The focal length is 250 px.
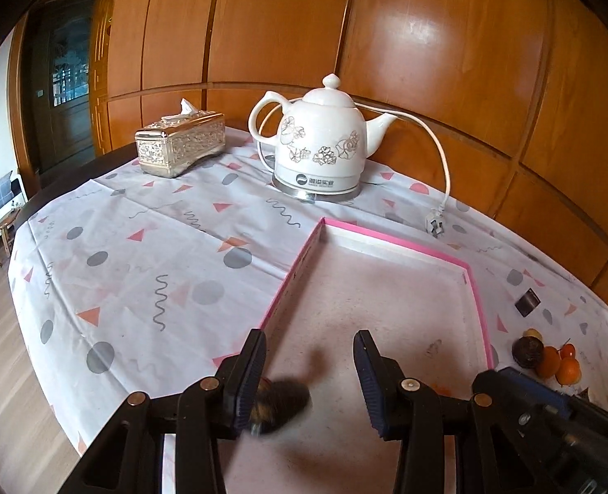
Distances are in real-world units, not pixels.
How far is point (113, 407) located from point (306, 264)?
0.22 metres

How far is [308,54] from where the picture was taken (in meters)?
0.41

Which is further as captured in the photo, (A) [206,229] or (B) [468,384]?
(A) [206,229]

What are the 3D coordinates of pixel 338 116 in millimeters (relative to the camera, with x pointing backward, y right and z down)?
(-320, 47, -184)

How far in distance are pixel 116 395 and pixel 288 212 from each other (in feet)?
0.92

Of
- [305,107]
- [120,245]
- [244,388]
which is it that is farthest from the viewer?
[305,107]

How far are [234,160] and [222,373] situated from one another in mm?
468

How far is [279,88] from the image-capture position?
1.604 feet

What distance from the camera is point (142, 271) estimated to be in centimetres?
22.5

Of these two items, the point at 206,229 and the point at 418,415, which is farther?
the point at 206,229

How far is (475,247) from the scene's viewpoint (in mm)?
349

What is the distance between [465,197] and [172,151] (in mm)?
557

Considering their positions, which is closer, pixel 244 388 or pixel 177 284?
pixel 244 388

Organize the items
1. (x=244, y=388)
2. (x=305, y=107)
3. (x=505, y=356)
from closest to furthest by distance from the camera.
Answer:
(x=244, y=388), (x=505, y=356), (x=305, y=107)

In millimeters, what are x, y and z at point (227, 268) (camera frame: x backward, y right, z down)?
(-245, -77, 20)

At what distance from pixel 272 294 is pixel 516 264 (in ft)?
1.36

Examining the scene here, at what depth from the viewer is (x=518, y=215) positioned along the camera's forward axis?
0.37 metres

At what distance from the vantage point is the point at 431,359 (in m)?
0.18

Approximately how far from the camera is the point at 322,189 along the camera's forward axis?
373 millimetres

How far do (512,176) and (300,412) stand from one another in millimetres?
520

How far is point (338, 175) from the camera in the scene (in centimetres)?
36.1

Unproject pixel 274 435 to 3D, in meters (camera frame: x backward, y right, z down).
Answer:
(-0.124, -0.019, 0.116)

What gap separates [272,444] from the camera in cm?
11.9
